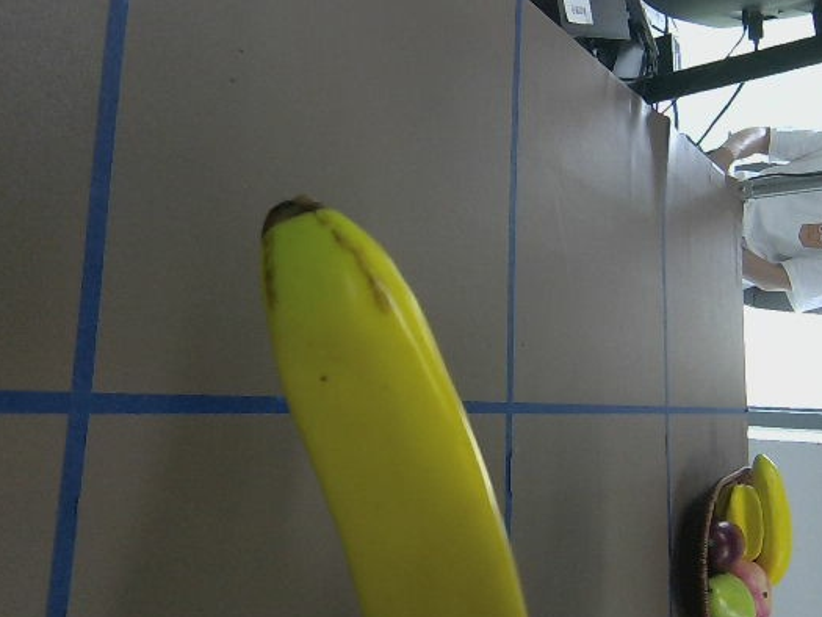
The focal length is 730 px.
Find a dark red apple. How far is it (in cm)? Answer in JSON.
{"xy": [727, 544], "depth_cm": 91.4}
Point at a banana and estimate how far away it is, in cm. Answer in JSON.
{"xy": [376, 404], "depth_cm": 16.5}
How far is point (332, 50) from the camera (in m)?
0.49
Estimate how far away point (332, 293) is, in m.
0.17
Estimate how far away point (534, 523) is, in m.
0.66
